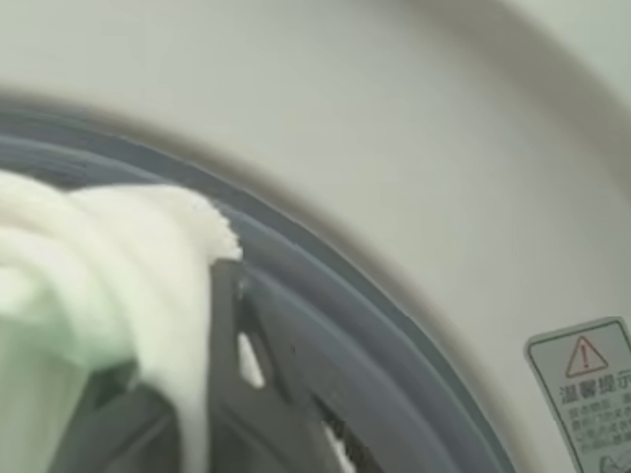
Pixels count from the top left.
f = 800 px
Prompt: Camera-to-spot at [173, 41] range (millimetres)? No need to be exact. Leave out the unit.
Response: 169

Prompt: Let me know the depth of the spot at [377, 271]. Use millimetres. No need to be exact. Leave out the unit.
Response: 185

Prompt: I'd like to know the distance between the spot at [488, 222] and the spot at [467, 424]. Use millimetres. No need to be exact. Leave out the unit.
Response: 47

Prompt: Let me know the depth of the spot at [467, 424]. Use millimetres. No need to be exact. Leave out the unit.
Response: 197

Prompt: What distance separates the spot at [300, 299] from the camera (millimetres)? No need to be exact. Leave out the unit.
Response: 179

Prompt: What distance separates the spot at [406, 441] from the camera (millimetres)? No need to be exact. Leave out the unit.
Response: 193

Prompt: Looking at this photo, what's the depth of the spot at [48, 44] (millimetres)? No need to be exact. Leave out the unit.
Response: 162

